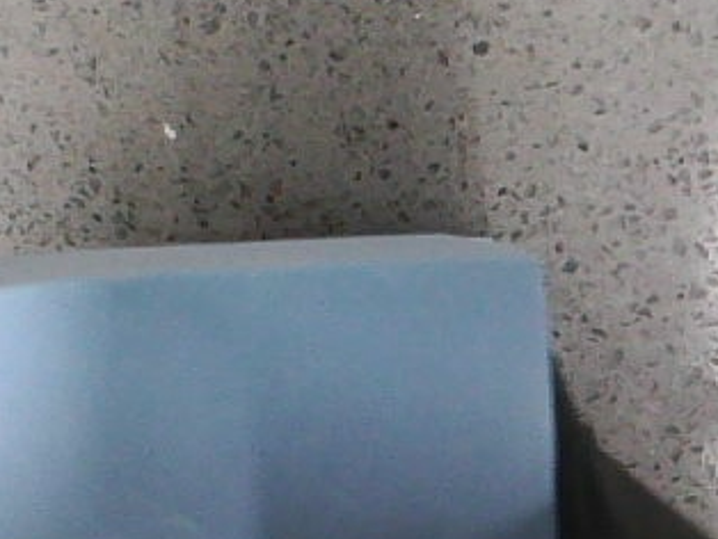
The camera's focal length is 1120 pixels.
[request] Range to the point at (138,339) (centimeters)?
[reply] 9.2
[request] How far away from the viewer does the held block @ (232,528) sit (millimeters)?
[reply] 94
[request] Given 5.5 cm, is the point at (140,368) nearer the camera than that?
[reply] nope
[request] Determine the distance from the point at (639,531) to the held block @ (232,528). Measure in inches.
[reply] 1.3
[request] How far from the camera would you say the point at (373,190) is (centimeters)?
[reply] 23.1
